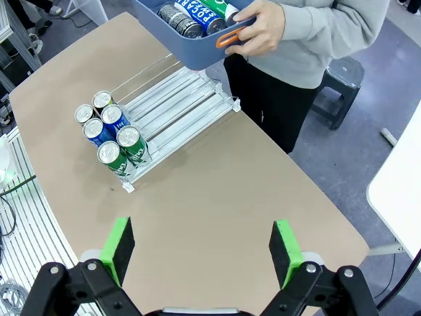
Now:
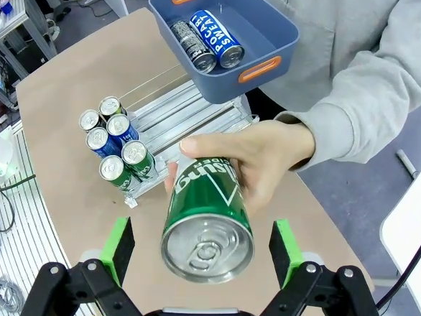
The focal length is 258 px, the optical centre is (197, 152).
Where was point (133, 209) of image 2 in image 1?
[130, 194]
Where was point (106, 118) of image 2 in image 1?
[99, 110]
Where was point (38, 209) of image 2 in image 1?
[38, 209]
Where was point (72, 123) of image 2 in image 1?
[67, 119]
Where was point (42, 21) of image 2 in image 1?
[25, 36]
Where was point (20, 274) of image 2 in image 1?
[25, 276]
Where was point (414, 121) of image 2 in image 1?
[395, 100]
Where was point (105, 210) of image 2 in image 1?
[105, 198]
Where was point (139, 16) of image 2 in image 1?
[120, 20]
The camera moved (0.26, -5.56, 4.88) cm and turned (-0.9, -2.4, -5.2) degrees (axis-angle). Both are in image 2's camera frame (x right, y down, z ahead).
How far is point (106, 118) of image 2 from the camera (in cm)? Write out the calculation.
Same point in image 1: (99, 110)
Lens distortion: too large to triangulate
Estimated depth ≈ 56.8 cm
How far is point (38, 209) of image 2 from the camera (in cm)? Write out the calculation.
Same point in image 1: (38, 209)
Lens distortion: too large to triangulate
Estimated depth ≈ 74.7 cm
